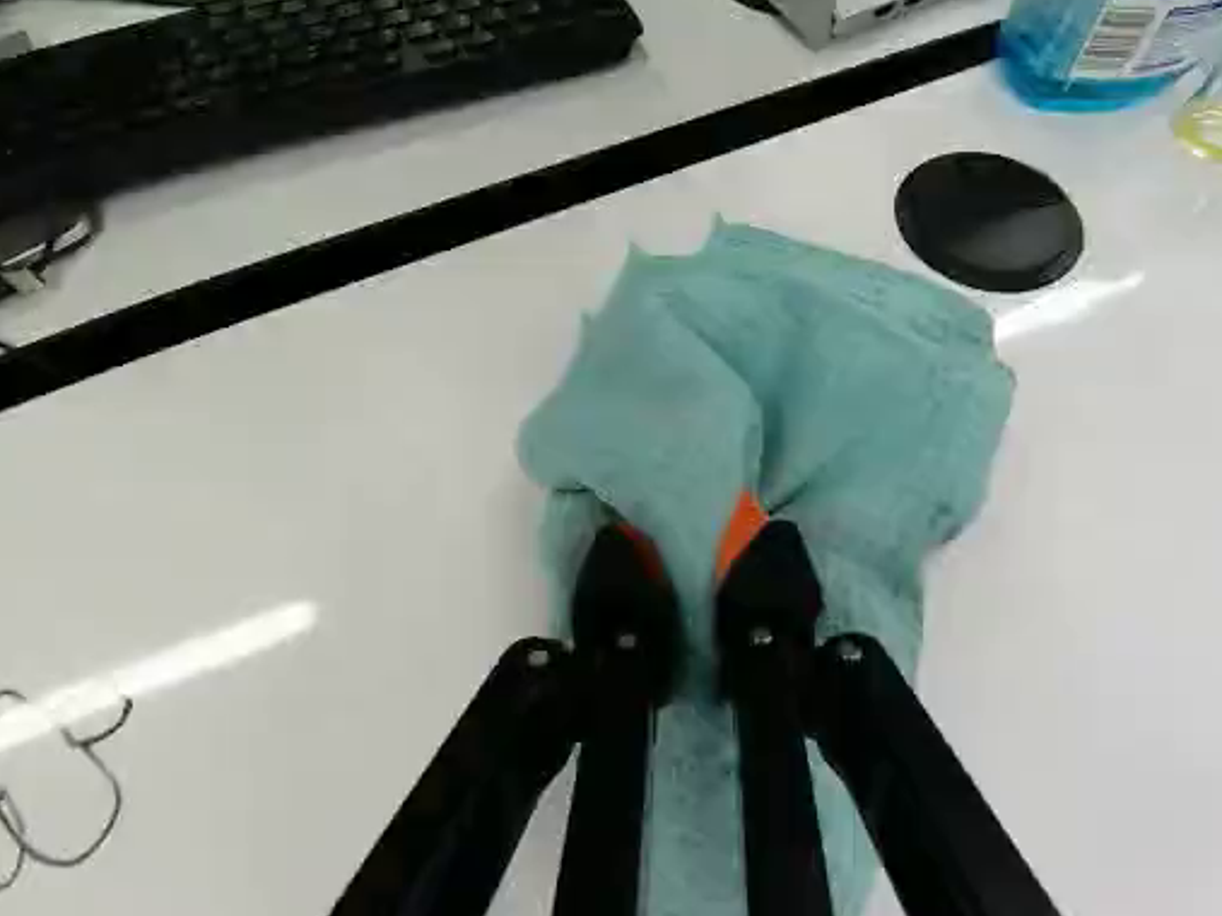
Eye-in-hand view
What depth would a depth sensor at the camera report for the keyboard?
A) 0.179 m
B) 0.692 m
C) 0.281 m
D) 0.441 m
C) 0.281 m
Please report the distance between the lens and the round black cap.
A) 0.284 m
B) 0.156 m
A) 0.284 m
What would you say the width of the round black cap is?
A) 0.346 m
B) 0.091 m
C) 0.142 m
D) 0.222 m
B) 0.091 m
